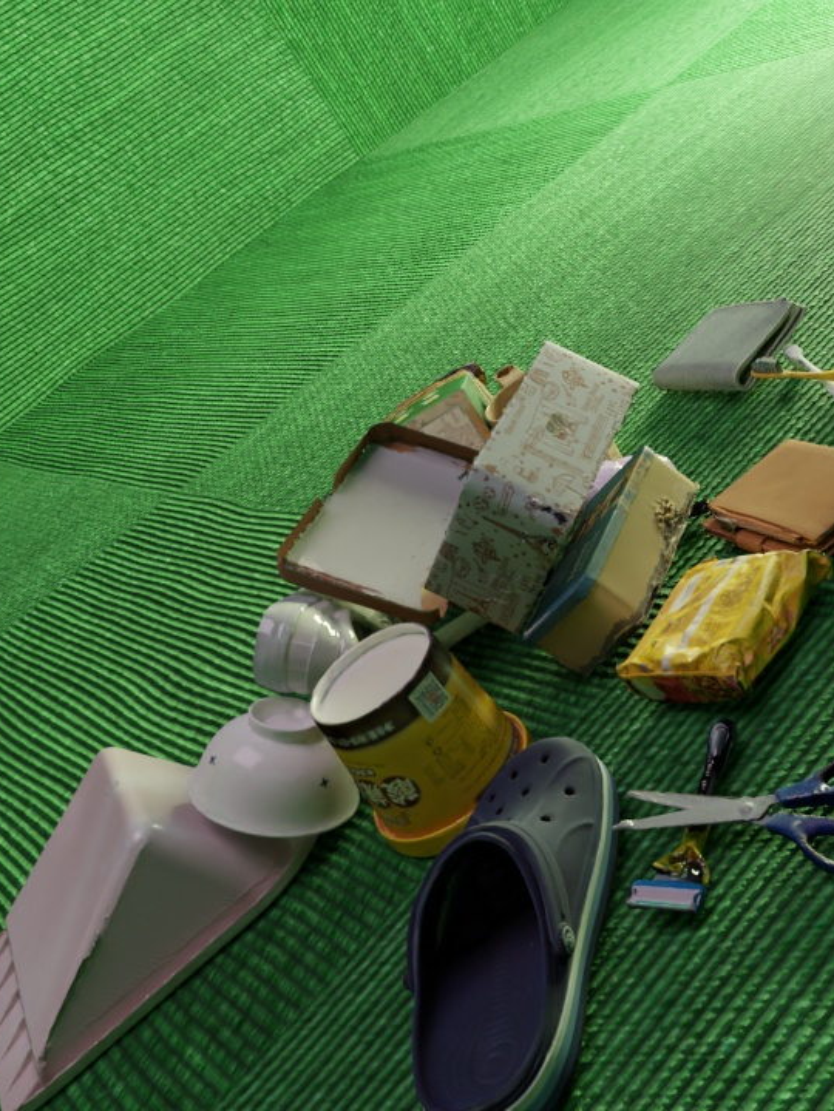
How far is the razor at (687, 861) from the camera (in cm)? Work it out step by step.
Edges: (716, 720), (673, 911)
Actual size across the line of sight: about 11.0 cm
Size in the image = sqrt((716 - 673)^2 + (911 - 720)^2) = 196 px
Focal length: about 1420 px
Depth = focal length * actual size / size in the image = 1420 * 11.0 / 196 = 79.7 cm
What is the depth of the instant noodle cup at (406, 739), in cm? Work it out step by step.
Edges: (329, 667), (472, 813)
Actual size across the line of sight: about 13.4 cm
Size in the image = sqrt((472 - 329)^2 + (813 - 667)^2) = 204 px
Depth = focal length * actual size / size in the image = 1420 * 13.4 / 204 = 93.3 cm
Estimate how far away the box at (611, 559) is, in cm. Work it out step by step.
Edges: (671, 461), (557, 662)
Actual size across the line of sight: about 16.4 cm
Size in the image = sqrt((671 - 557)^2 + (662 - 461)^2) = 231 px
Depth = focal length * actual size / size in the image = 1420 * 16.4 / 231 = 100.8 cm
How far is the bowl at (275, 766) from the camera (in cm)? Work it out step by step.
Edges: (189, 788), (358, 788)
Actual size across the line of sight: about 11.7 cm
Size in the image = 358 - 189 = 169 px
Depth = focal length * actual size / size in the image = 1420 * 11.7 / 169 = 98.3 cm
